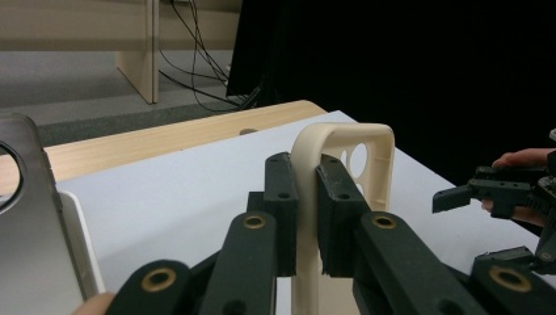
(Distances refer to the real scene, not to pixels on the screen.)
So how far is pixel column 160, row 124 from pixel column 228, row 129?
1.175 m
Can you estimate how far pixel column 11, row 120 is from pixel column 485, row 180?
0.392 m
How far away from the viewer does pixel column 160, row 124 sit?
1.564 m
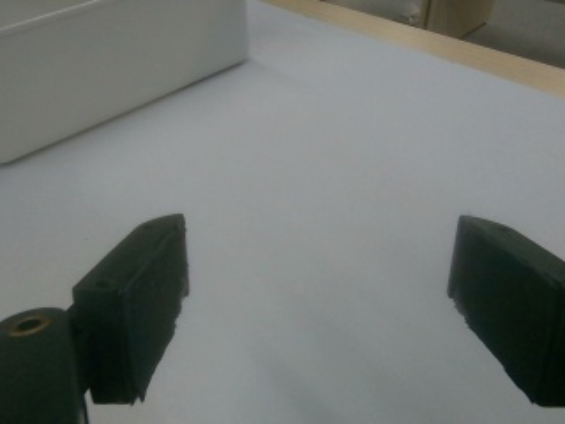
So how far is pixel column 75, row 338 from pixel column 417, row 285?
0.179 m
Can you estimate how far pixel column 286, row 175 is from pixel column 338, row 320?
0.117 m
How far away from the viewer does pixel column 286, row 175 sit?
0.276 m
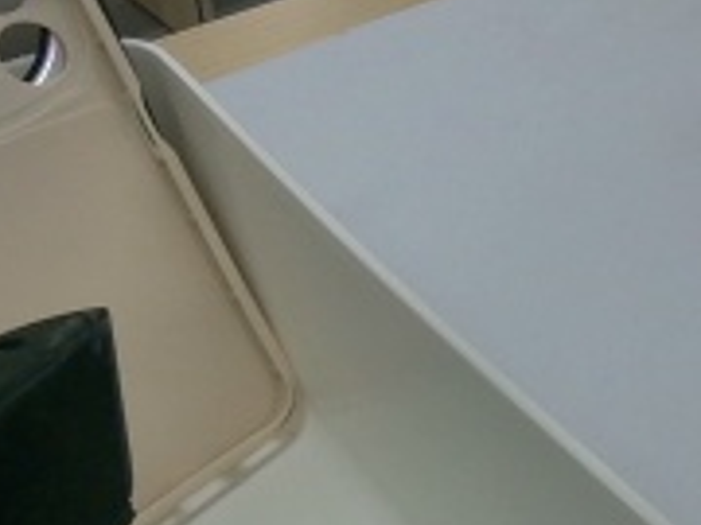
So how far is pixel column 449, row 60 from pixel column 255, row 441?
0.260 m
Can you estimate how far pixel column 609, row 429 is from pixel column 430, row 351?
0.113 m
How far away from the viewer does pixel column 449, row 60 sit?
0.446 m
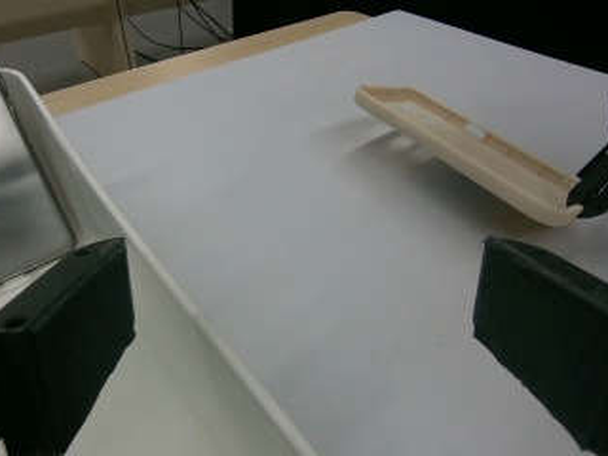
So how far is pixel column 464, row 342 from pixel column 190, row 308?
0.168 m
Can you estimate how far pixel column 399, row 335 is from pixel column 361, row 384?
0.037 m
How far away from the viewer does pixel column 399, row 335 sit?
0.226 m
